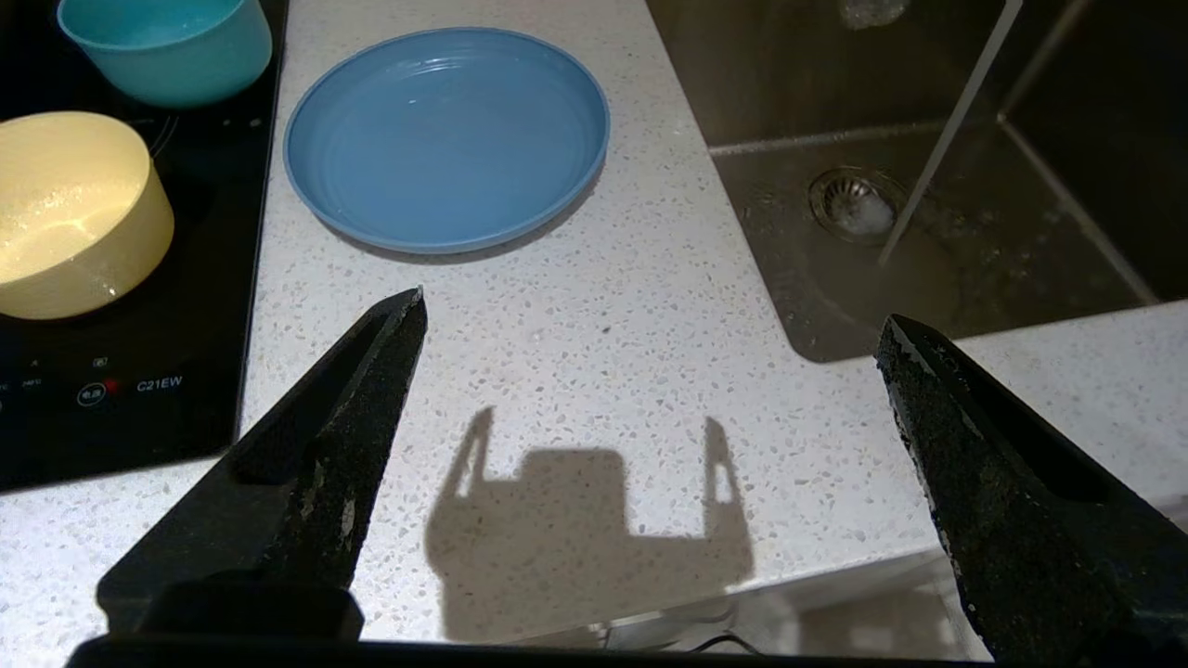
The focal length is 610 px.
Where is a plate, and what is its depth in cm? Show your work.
Pixel: (447, 135)
Endpoints: (285, 159), (608, 123)
Size in the image = √((608 - 285)² + (159 - 123)²) = 325 px
True size ≈ 19.7 cm
Depth = focal length × true size / size in the image = 610 × 19.7 / 325 = 37.0 cm
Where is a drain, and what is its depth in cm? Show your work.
Pixel: (856, 196)
Endpoints: (812, 183), (893, 221)
Size in the image = √((893 - 812)² + (221 - 183)²) = 89 px
True size ≈ 10.2 cm
Depth = focal length × true size / size in the image = 610 × 10.2 / 89 = 69.9 cm
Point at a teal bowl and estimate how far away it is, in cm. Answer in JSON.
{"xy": [179, 52], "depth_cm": 37.0}
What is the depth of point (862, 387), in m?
0.317
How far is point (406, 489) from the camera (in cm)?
28.5
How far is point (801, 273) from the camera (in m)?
0.657
